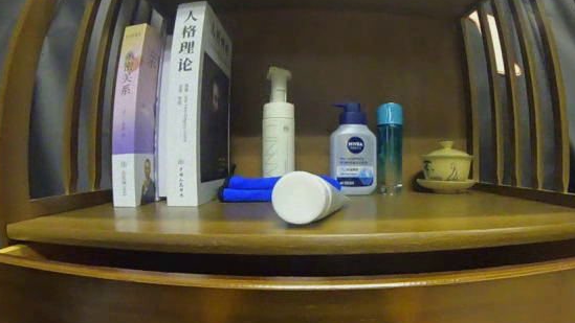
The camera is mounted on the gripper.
Between the point at <272, 183> and the point at <380, 263>, which is at greater depth? the point at <272, 183>
What's the distance to the point at <404, 176> from the camera position, in centimeters? 51.4cm
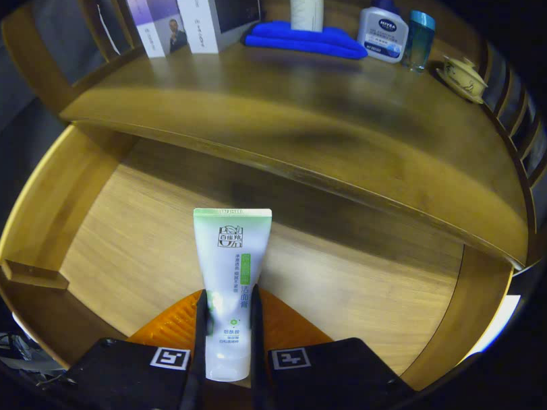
Between the point at <148, 162> and the point at <264, 44>, which is at greater depth? the point at <148, 162>
What's the distance to the point at <384, 261> from the camera position, in centimeters? 19.7cm
